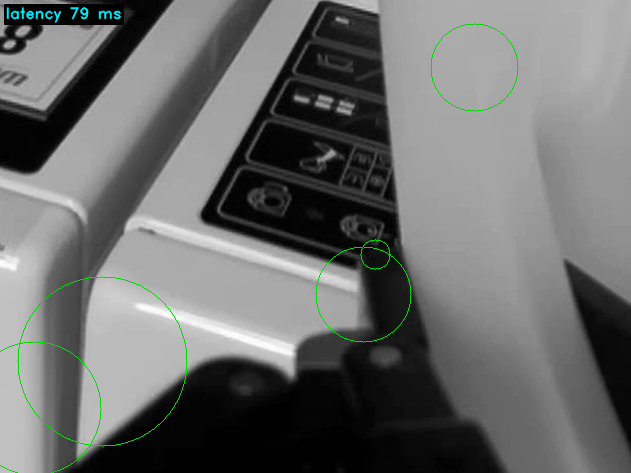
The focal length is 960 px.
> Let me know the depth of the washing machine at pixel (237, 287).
14.7 inches
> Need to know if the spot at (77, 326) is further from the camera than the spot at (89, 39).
nope
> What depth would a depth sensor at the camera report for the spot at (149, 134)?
17.3 inches
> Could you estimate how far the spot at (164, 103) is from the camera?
18.0 inches
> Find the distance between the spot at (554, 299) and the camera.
5.8 inches
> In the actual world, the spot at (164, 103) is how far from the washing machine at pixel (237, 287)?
5.0 inches
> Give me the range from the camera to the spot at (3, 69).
17.9 inches
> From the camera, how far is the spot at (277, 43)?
19.9 inches
